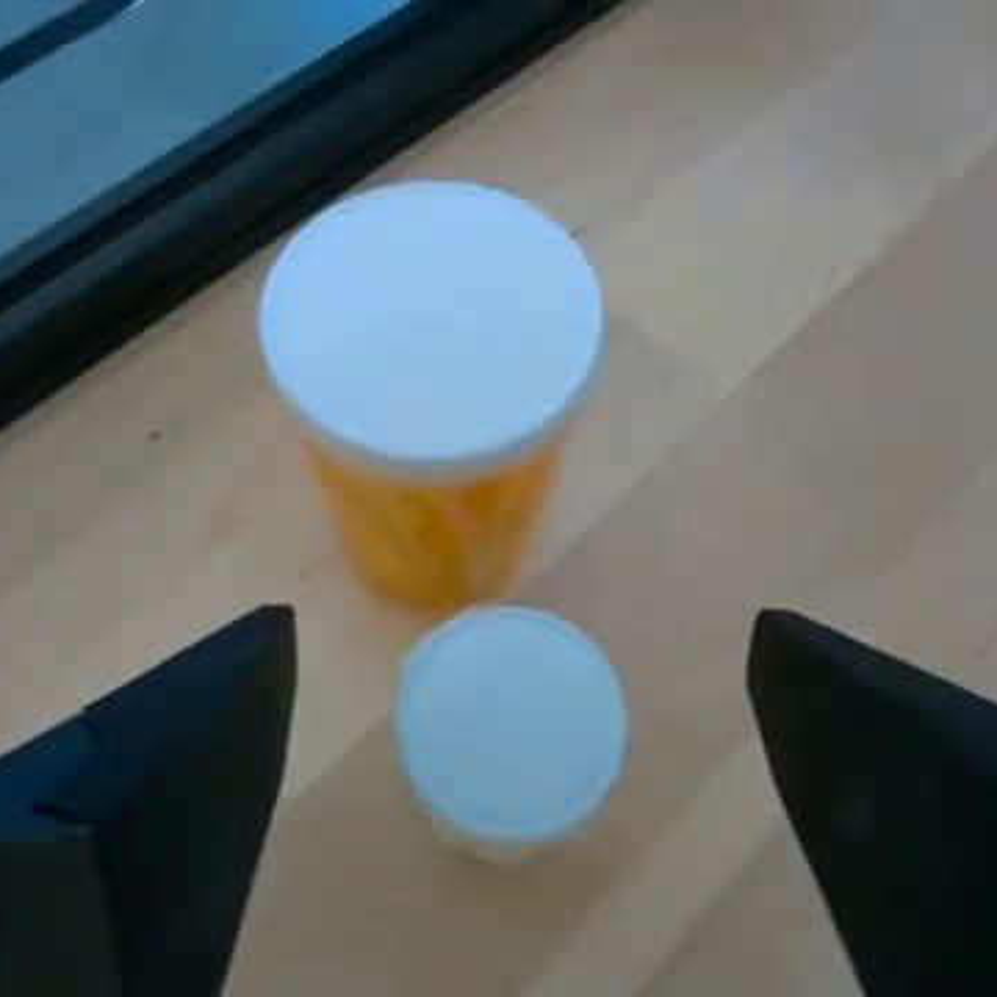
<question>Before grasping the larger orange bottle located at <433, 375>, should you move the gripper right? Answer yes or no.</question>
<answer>No.</answer>
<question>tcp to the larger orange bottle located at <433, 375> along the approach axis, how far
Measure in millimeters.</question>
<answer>~18 millimeters.</answer>
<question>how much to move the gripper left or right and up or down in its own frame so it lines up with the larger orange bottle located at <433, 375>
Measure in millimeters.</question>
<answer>11 millimeters left, 32 millimeters up.</answer>
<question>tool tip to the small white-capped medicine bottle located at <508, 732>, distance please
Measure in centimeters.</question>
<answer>~1.2 centimeters.</answer>
